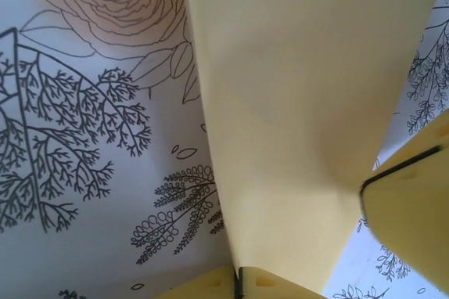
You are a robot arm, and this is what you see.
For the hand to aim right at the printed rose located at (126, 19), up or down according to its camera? Move up in the image.
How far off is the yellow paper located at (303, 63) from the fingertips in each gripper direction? Shift 0.8 inches right, 2.3 inches up and 1.4 inches forward.
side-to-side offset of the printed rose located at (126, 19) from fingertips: It comes to 1.2 inches left.
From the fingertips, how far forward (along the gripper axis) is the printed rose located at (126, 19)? Approximately 0.8 inches.
